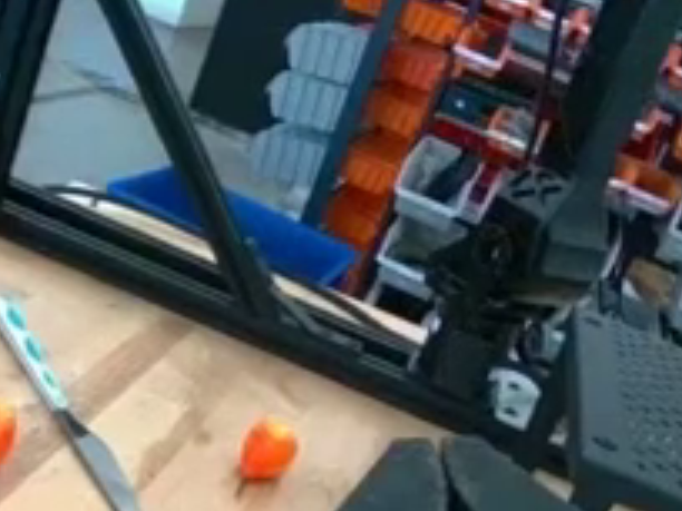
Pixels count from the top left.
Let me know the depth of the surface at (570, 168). ~676 millimetres
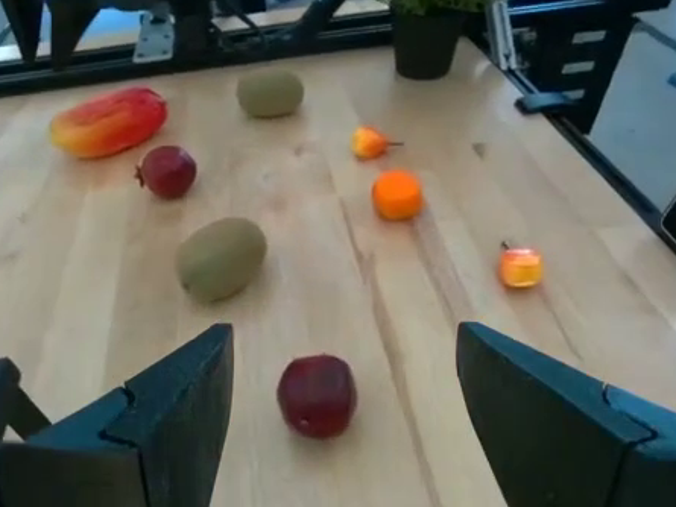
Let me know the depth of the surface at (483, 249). ~388 millimetres
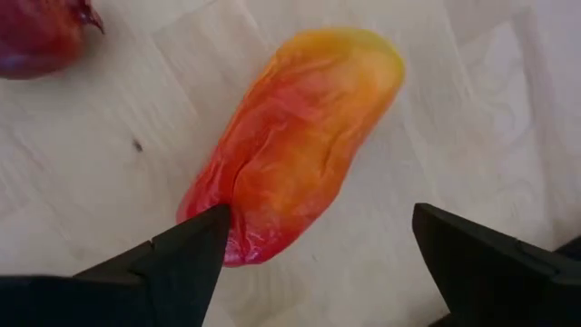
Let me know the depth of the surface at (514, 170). ~193 millimetres
